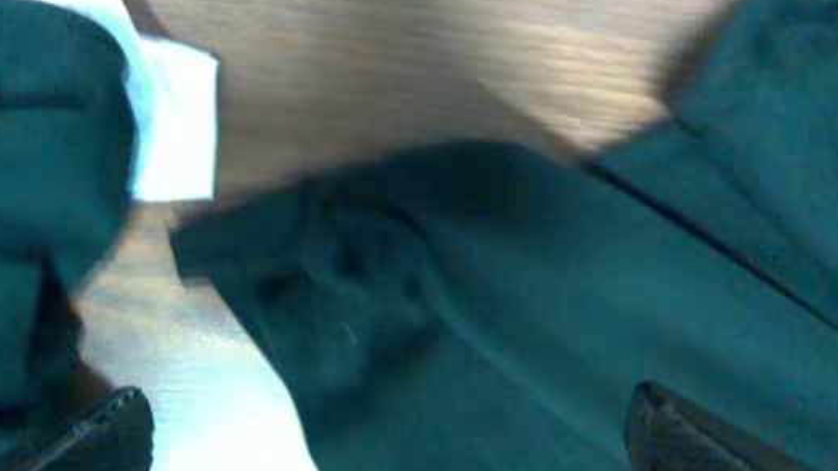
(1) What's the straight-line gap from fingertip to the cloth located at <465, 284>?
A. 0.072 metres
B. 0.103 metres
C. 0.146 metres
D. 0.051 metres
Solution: B.
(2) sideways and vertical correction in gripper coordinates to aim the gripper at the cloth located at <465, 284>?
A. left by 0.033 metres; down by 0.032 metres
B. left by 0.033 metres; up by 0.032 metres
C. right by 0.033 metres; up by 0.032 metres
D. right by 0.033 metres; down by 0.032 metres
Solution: D.
